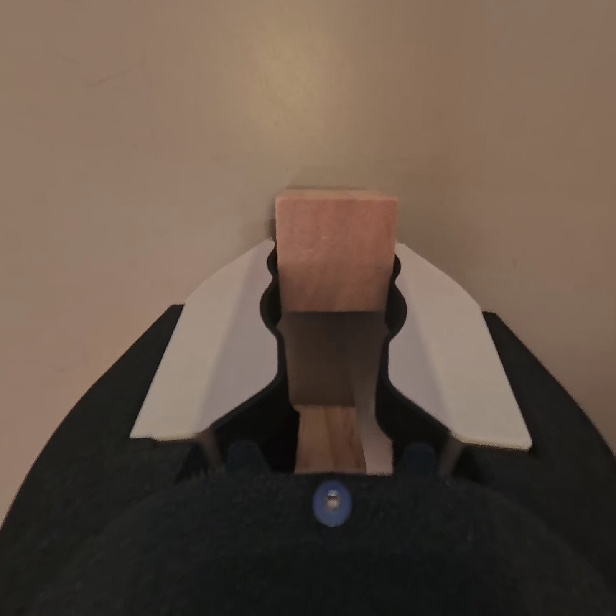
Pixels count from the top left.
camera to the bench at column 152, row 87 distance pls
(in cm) 12.2
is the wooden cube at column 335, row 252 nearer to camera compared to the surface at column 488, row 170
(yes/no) yes
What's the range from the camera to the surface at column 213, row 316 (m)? 0.091
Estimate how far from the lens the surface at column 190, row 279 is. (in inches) 6.0
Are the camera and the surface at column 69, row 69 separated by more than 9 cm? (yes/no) yes
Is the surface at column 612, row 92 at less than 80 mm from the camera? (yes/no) no
